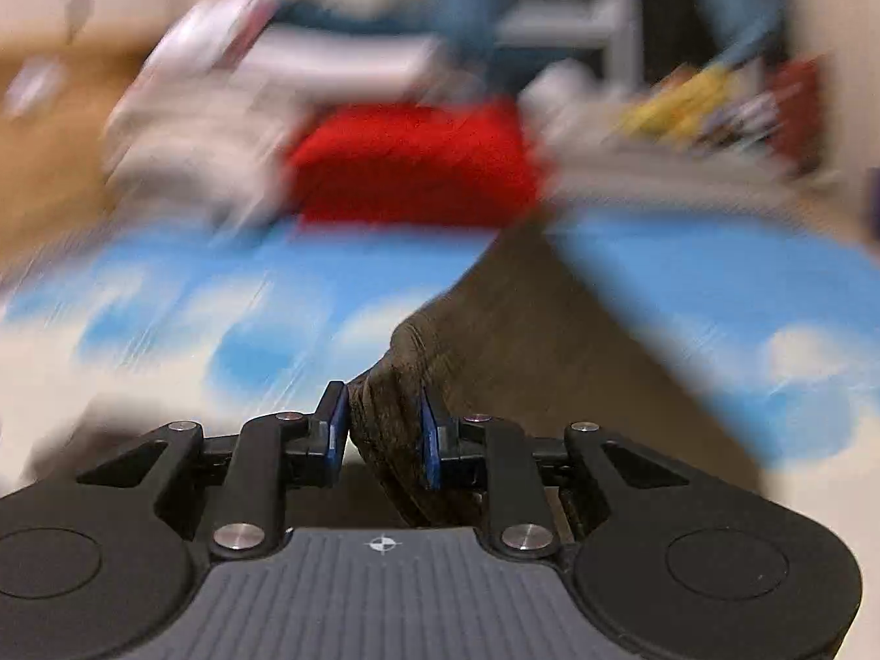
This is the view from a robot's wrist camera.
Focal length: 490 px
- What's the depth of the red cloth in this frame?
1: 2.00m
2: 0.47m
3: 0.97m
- 3
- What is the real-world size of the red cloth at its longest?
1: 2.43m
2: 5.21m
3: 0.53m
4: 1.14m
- 3
